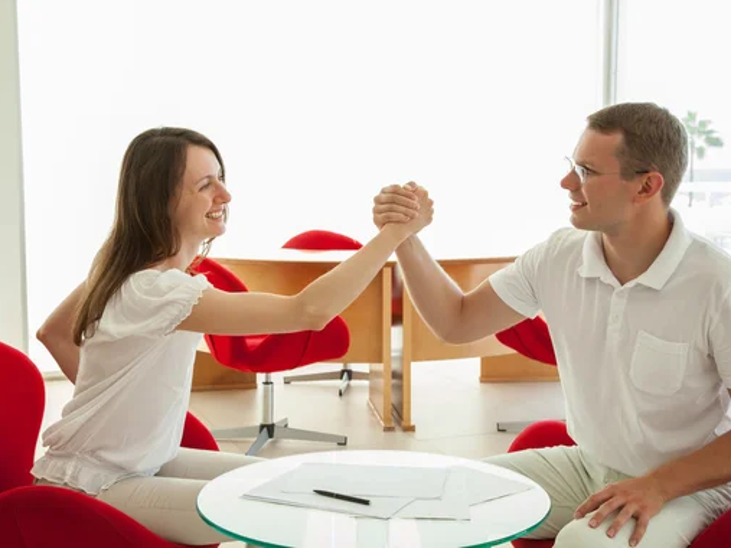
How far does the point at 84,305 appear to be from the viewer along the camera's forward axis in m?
2.30

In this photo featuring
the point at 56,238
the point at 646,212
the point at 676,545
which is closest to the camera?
the point at 676,545

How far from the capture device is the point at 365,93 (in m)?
7.05

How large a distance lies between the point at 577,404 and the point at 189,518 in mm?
945

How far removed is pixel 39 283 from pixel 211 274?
2472 millimetres

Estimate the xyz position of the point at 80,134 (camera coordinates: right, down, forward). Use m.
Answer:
(-1.83, -0.89, 6.27)

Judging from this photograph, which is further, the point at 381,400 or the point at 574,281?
the point at 381,400

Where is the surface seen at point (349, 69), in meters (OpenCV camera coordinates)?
(-0.11, -1.46, 7.00)

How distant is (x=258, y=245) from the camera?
6.58m

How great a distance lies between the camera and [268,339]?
4.47 m

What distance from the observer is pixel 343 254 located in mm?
5249

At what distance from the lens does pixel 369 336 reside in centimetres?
509

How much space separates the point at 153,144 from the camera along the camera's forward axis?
2.38m

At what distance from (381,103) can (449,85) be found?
528 millimetres

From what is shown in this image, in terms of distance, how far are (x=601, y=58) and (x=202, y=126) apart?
9.90ft

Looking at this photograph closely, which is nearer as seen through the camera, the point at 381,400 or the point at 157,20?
the point at 381,400

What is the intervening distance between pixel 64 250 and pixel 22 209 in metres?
0.40

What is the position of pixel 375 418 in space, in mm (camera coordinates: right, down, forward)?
(55, 784, 5269)

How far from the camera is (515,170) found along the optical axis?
7365 millimetres

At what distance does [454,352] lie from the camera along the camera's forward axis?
5231 mm

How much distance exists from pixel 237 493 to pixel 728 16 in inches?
204

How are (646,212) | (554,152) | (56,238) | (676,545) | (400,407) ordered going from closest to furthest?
(676,545) → (646,212) → (400,407) → (56,238) → (554,152)

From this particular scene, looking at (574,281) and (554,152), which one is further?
(554,152)
